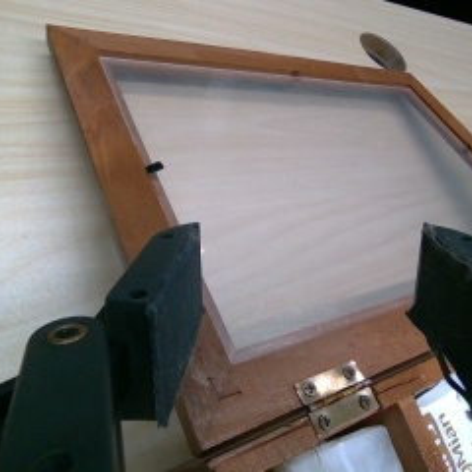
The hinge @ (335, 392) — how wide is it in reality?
My estimate is 0.016 m.
